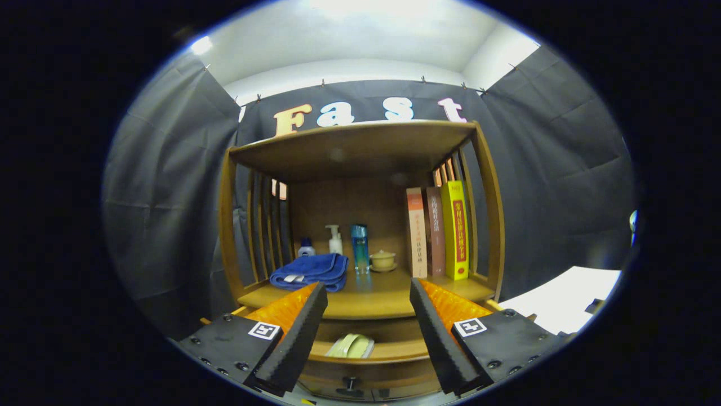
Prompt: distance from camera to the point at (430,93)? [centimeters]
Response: approximately 102.6 cm

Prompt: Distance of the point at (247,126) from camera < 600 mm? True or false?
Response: false

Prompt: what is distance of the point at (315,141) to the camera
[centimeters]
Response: approximately 37.2 cm

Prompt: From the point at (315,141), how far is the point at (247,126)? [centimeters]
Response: approximately 131.2 cm

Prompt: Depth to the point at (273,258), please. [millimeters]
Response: approximately 503 mm

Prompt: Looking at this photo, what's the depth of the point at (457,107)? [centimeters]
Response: approximately 96.3 cm

